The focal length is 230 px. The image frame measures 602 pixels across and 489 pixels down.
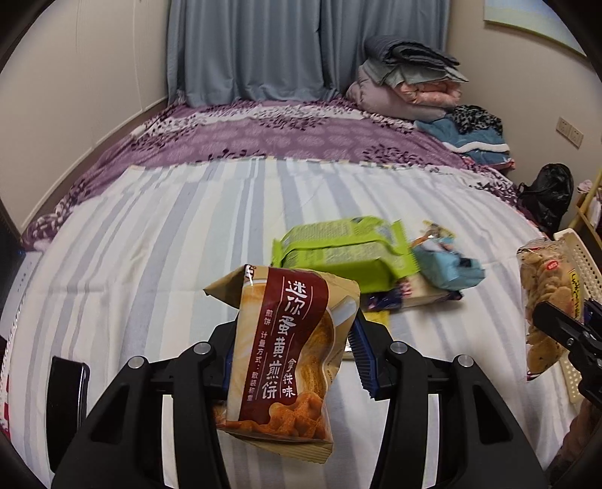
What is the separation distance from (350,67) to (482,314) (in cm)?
157.4

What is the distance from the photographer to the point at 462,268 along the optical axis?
0.608 ft

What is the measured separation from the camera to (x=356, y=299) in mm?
100

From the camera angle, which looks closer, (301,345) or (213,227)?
(301,345)

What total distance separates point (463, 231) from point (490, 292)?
0.132 m

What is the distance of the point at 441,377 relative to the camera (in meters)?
0.062

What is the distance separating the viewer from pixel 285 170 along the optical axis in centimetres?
56.9

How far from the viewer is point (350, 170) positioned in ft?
1.945

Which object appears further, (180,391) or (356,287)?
(356,287)

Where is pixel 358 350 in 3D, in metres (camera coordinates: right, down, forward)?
(0.025, 0.044, 0.089)

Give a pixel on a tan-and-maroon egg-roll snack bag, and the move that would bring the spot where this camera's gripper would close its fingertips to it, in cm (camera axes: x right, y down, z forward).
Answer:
(280, 357), offset (-0.6, 0.6, -5.3)

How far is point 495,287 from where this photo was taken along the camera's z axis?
240 millimetres

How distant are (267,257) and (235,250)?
43mm

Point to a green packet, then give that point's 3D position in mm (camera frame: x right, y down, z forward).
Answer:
(339,252), at (37, 5, 209)

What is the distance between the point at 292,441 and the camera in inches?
2.61

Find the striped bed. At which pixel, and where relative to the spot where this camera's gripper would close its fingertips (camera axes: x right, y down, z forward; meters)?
(151, 245), offset (-0.208, -0.037, 0.150)

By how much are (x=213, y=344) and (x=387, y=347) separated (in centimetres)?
6.7

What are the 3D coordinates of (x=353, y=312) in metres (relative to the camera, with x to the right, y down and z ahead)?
(0.024, 0.029, 0.097)

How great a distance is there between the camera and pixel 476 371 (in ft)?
0.176

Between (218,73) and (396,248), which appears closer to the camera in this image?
(396,248)
